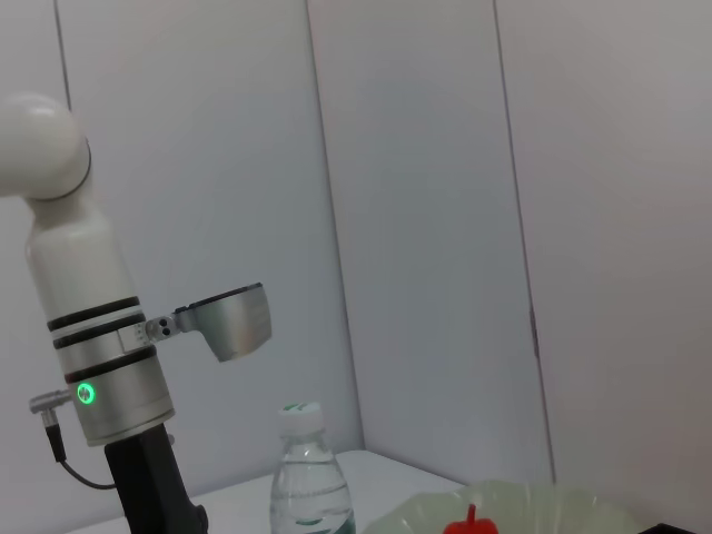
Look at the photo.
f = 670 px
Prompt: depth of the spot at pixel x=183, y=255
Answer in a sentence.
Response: The range from the camera to the spot at pixel x=183, y=255 is 35.8 in.

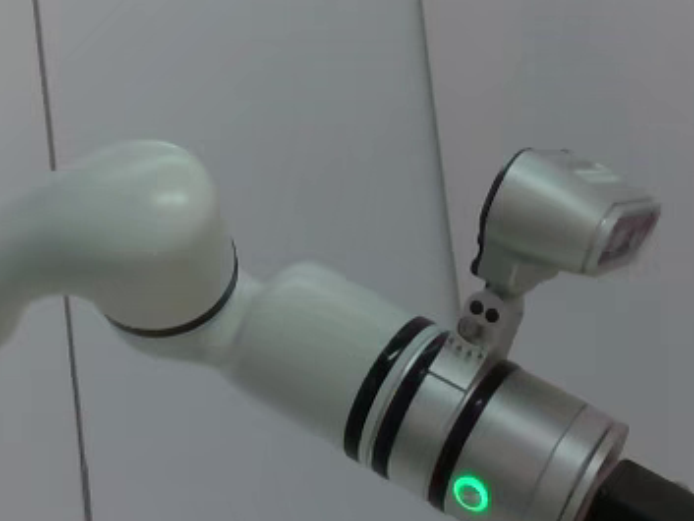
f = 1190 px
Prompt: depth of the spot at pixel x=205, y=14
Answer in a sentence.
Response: The range from the camera to the spot at pixel x=205, y=14 is 39.7 in.

